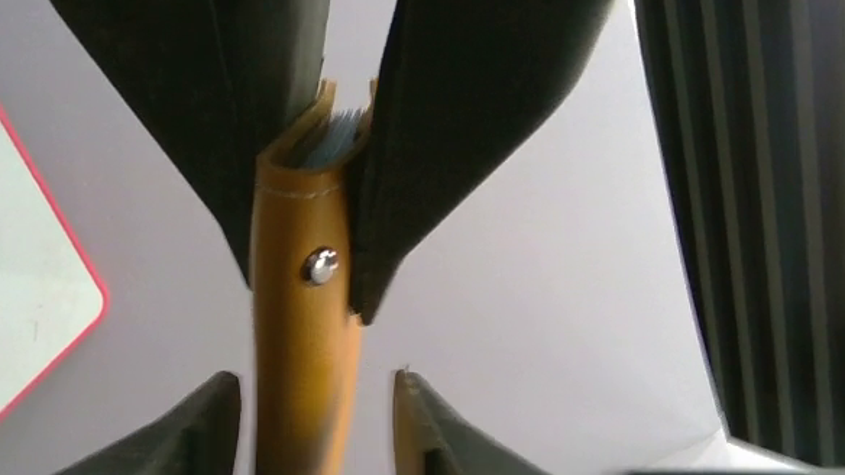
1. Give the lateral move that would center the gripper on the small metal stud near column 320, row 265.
0.4 centimeters right.
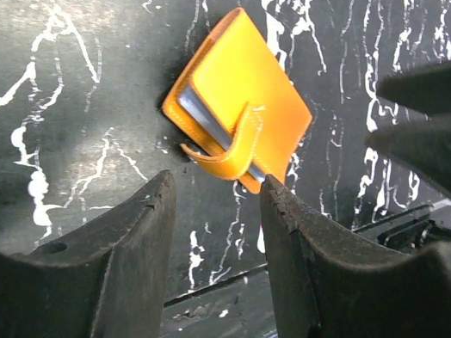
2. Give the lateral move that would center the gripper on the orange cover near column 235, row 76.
1.0 centimeters right.
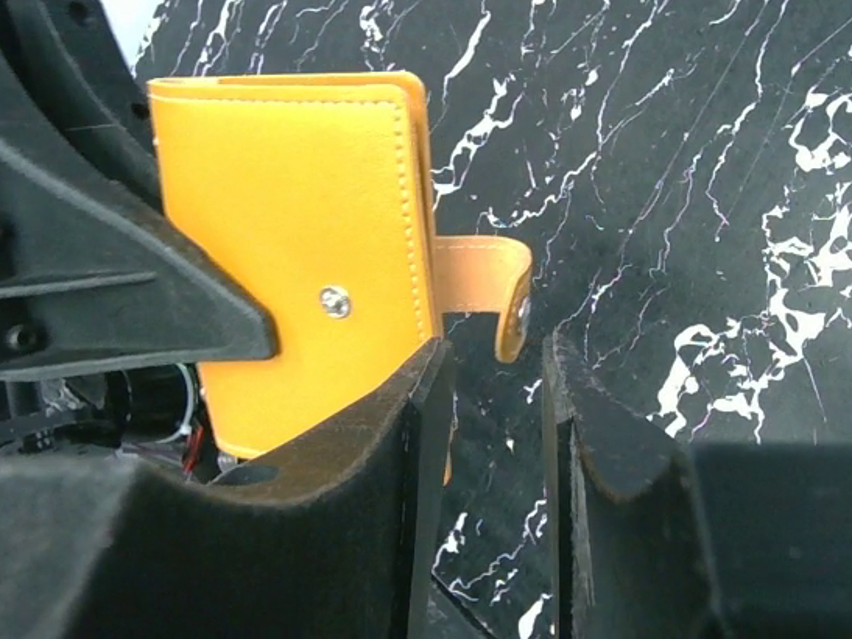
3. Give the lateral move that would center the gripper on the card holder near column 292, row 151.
4.5 centimeters left.
